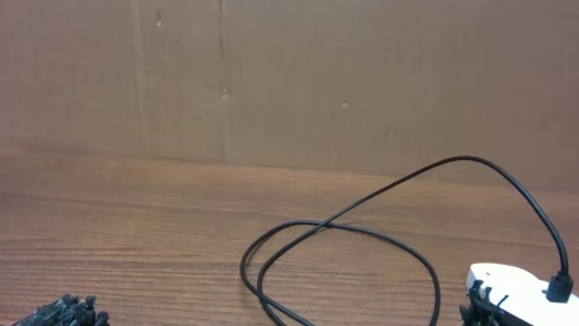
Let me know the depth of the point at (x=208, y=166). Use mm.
639 mm

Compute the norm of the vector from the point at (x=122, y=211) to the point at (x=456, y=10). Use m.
0.526 m

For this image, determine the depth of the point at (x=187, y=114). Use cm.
63.5 cm

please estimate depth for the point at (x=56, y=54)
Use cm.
62.1 cm

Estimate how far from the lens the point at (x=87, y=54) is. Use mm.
616 mm

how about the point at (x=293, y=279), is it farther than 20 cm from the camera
yes

